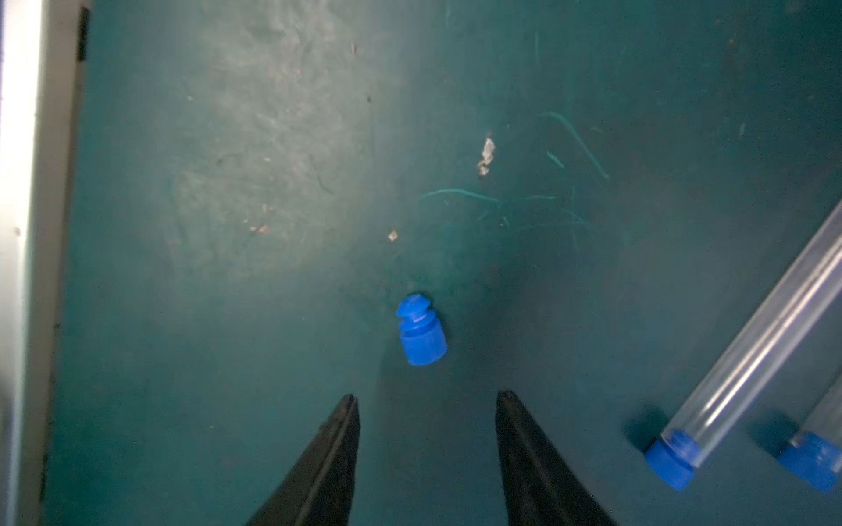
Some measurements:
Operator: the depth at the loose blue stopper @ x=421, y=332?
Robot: 108 mm
